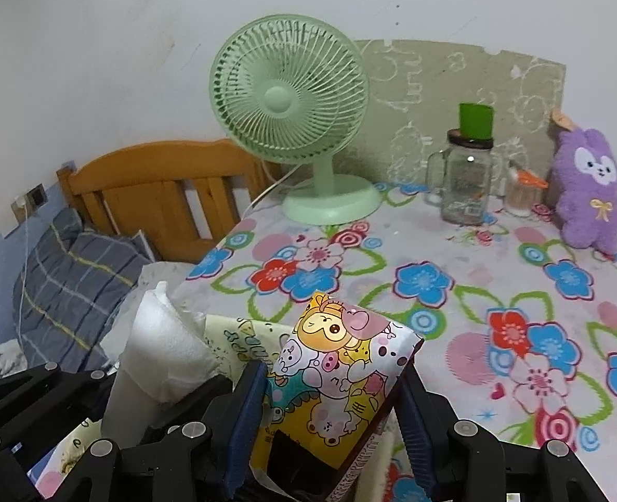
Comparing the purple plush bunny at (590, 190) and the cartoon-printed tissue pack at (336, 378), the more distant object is the purple plush bunny.
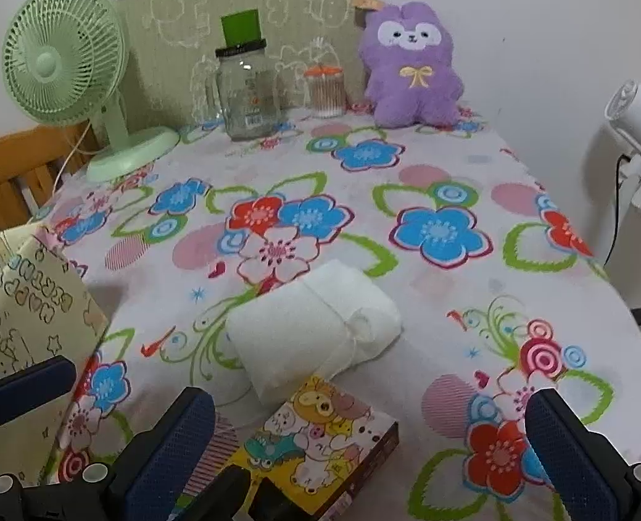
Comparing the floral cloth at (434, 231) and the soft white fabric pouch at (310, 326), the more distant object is the floral cloth.
